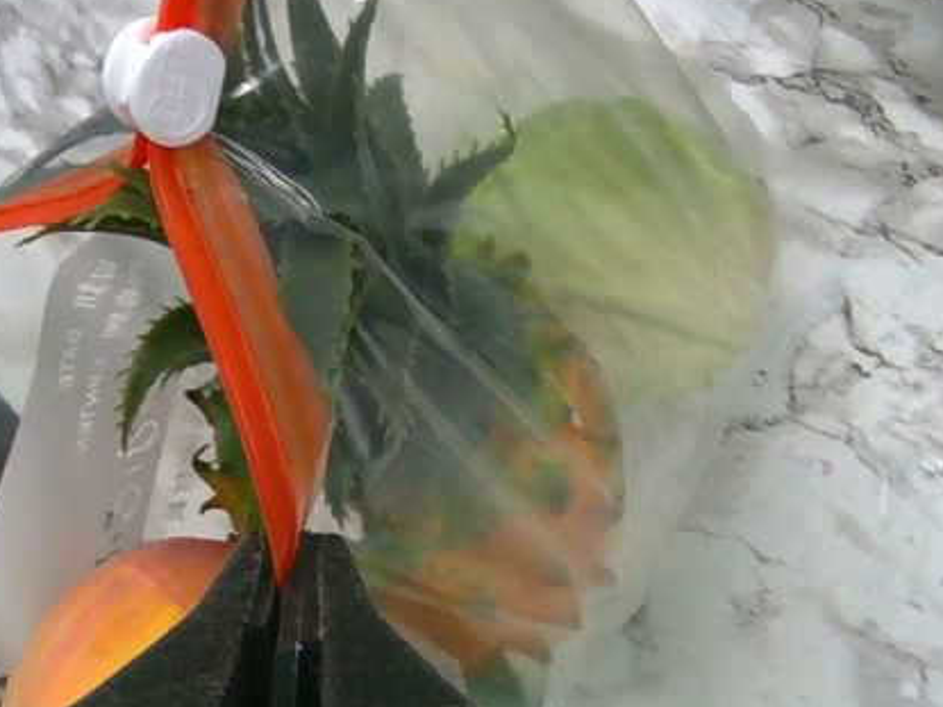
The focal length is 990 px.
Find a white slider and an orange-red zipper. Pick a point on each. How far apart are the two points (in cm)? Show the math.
White slider: at (164, 78), depth ≈ 13.0 cm
Orange-red zipper: at (244, 333), depth ≈ 12.9 cm
Gap in the image plane ≈ 3.5 cm
Depth gap = 13.0 - 12.9 = 0.1 cm
Total distance = sqrt(gap in the image plane^2 + depth gap^2) = sqrt(3.5^2 + 0.1^2) = 3.5 cm
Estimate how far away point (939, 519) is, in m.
0.319
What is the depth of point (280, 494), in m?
0.130
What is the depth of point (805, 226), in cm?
34.7
